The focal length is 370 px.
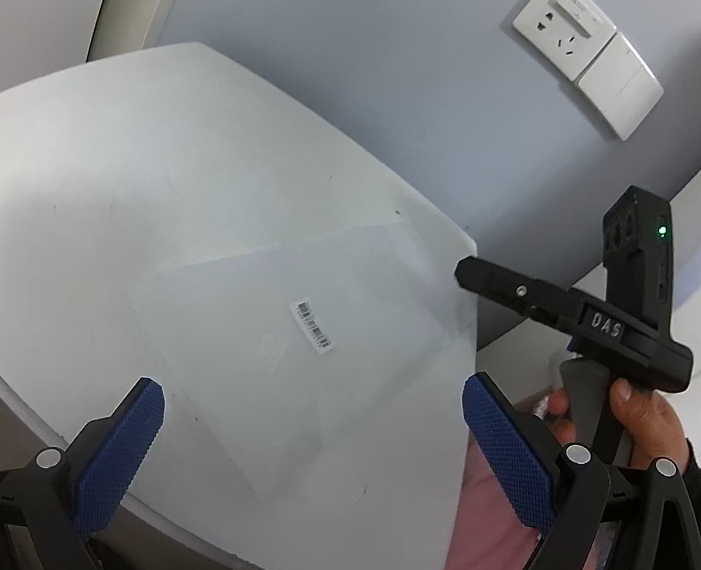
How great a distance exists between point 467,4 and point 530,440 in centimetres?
35.7

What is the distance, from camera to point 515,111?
0.316 m

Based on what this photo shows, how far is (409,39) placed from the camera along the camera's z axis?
0.976ft

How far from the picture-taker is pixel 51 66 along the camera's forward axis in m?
0.257

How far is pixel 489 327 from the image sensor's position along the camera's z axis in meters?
0.482

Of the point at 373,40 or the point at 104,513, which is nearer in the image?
the point at 104,513

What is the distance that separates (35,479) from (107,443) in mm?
23

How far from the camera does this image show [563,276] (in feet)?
1.365

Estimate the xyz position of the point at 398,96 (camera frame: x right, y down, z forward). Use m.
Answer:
(0.052, -0.187, 0.336)

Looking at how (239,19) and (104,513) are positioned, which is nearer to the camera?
(104,513)

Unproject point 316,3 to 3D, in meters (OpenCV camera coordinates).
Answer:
(-0.024, -0.277, 0.287)

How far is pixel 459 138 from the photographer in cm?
34.9

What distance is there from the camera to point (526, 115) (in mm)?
315

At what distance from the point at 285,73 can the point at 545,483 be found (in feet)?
1.298

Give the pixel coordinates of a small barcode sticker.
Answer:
(314, 326)

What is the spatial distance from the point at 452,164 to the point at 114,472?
383 mm

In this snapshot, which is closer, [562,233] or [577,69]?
[577,69]

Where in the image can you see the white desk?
(88, 223)

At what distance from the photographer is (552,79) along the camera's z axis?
0.935 ft
